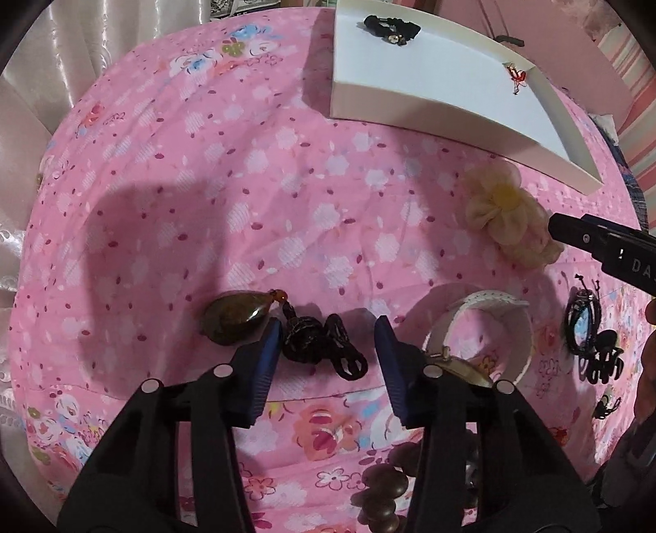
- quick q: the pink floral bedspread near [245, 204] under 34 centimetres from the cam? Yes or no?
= Yes
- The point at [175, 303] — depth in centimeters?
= 11.9
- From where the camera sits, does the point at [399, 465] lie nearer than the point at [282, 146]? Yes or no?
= Yes
